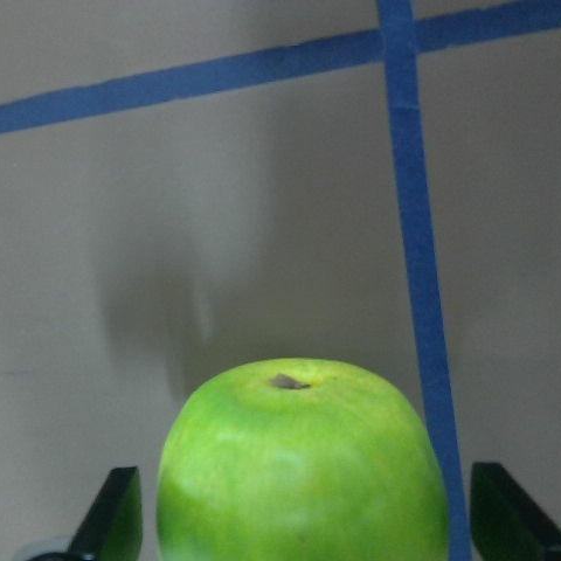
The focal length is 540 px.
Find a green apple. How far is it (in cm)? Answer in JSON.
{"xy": [297, 458], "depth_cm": 13.8}
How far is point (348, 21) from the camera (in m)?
0.162
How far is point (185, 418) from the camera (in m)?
0.162
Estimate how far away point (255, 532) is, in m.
0.132
